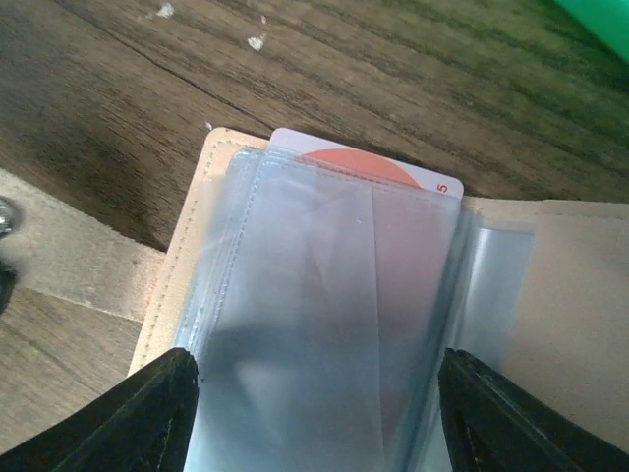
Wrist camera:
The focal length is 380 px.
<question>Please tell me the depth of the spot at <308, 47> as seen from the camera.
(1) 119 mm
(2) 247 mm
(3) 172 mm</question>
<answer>(1)</answer>
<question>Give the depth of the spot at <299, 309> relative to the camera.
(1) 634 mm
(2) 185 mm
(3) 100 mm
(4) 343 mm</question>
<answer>(3)</answer>
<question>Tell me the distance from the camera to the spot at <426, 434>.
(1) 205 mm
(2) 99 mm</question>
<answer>(2)</answer>
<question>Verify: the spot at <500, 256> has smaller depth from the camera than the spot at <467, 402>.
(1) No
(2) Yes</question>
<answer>(1)</answer>
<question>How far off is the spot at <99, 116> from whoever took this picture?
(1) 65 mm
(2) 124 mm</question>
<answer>(2)</answer>
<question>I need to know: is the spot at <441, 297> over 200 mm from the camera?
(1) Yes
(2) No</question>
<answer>(2)</answer>
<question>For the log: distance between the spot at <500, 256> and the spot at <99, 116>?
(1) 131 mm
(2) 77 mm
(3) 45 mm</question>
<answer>(1)</answer>
